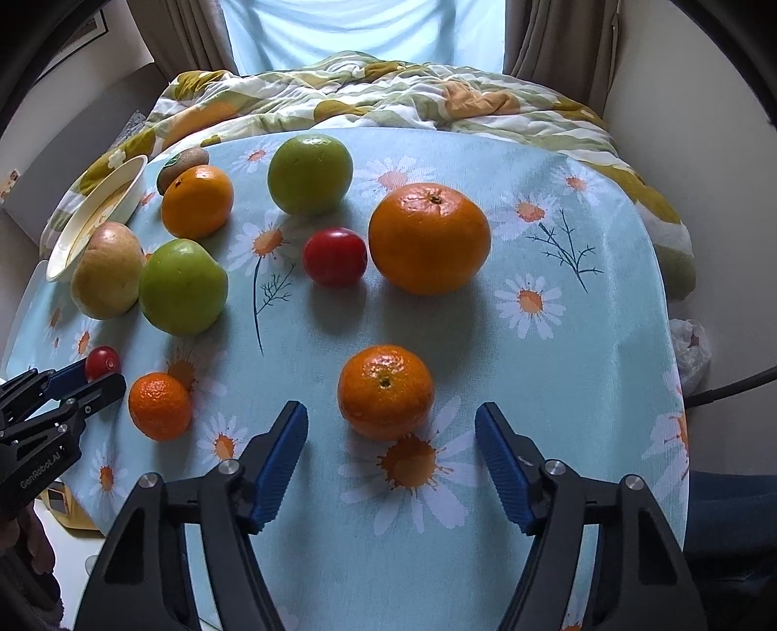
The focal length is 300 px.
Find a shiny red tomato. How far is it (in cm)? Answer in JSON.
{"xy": [335, 253], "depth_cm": 13.8}
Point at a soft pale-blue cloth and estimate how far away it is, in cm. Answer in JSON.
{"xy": [379, 544], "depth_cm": 10.3}
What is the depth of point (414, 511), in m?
0.109
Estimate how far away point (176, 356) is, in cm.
14.7
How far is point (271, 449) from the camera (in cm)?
8.3
